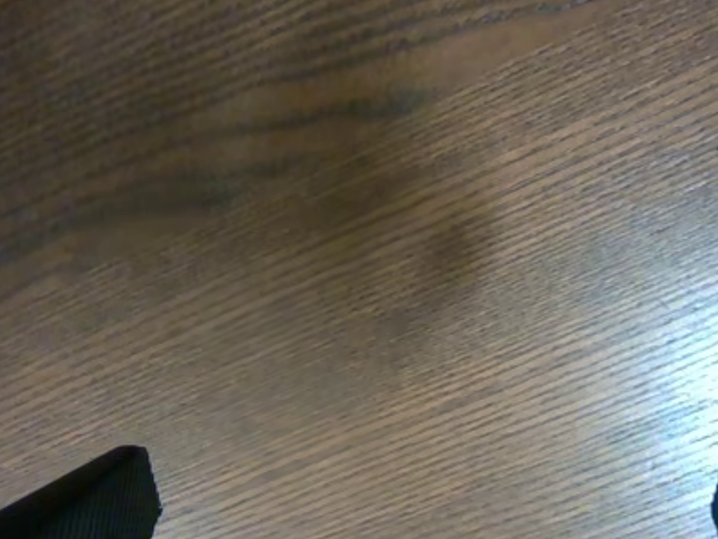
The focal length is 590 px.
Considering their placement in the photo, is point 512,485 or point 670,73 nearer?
point 670,73

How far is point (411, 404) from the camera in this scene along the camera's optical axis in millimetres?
158

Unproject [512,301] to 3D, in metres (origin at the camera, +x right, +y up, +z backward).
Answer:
(0.040, -0.008, -0.148)

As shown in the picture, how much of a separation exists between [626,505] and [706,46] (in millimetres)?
121

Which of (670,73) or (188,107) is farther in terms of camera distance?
(188,107)

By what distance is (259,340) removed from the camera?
161 mm

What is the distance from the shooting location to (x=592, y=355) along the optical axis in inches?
5.80

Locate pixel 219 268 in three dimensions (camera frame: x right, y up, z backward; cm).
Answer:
(-3.6, 0.0, -15.8)

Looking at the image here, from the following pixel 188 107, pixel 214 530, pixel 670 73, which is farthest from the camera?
pixel 214 530

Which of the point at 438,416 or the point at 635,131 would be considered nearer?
the point at 635,131

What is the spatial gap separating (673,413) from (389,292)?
82 millimetres

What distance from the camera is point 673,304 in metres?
0.142

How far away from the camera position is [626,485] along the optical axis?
0.153m

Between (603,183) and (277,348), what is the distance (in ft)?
0.309

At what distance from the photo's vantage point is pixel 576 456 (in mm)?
154

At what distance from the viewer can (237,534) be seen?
0.174 meters

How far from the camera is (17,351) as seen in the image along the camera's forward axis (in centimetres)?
17.3

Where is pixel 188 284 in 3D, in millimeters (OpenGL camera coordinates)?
(-44, -4, -161)

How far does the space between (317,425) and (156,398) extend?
4.5 centimetres

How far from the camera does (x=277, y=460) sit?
16.7 centimetres

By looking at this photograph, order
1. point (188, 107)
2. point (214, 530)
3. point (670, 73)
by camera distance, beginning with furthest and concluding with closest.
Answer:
point (214, 530) > point (188, 107) > point (670, 73)
